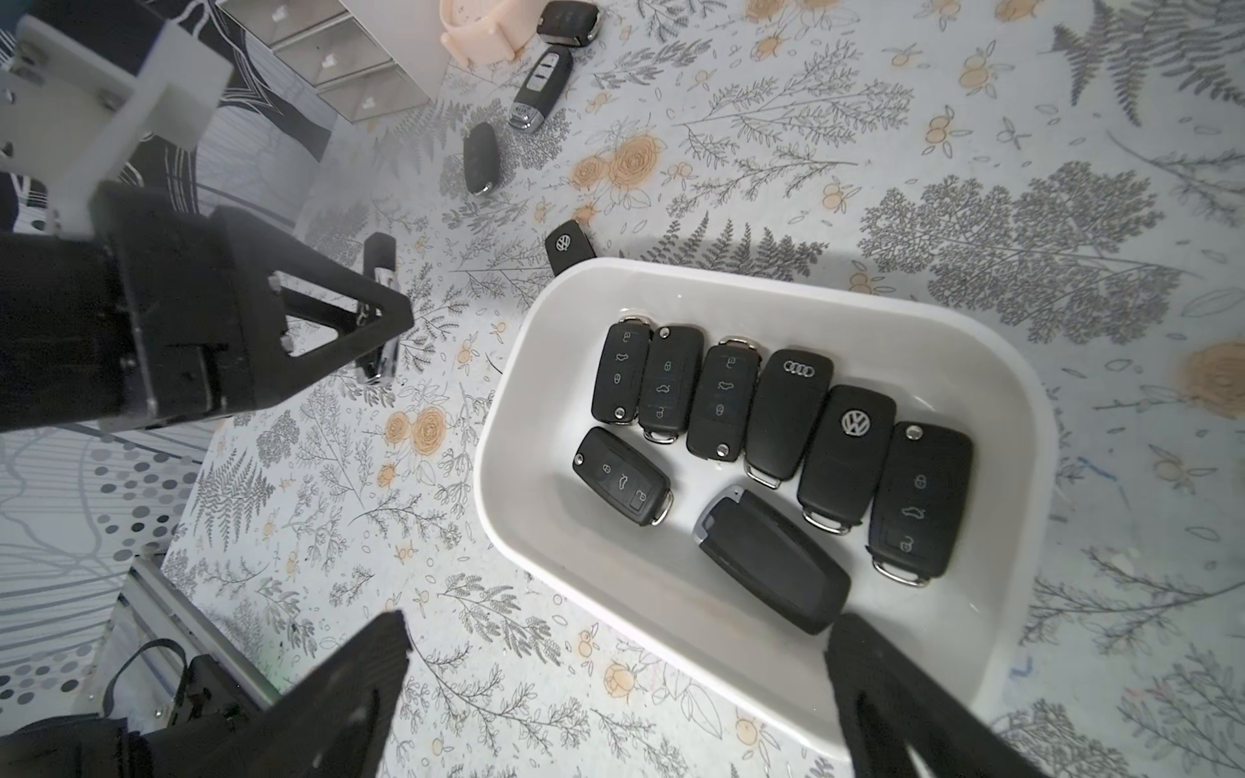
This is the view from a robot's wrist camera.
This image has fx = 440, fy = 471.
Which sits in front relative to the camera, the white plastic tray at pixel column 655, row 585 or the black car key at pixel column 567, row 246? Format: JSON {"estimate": "white plastic tray"}
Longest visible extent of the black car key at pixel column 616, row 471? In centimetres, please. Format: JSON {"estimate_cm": 6.8}
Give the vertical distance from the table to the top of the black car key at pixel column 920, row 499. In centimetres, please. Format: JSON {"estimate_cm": 2.1}
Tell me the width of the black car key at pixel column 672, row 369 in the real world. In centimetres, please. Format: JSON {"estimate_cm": 3.2}
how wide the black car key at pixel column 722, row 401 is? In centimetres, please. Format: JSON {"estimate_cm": 3.1}
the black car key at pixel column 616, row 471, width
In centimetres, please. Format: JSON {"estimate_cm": 3.4}
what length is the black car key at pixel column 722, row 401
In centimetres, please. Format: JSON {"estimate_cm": 6.9}
